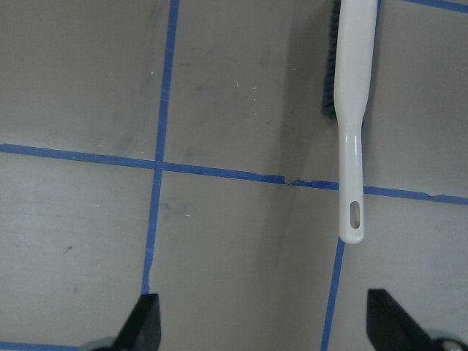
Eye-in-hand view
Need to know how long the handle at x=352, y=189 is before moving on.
4.8 in
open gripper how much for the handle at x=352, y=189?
0.9 in
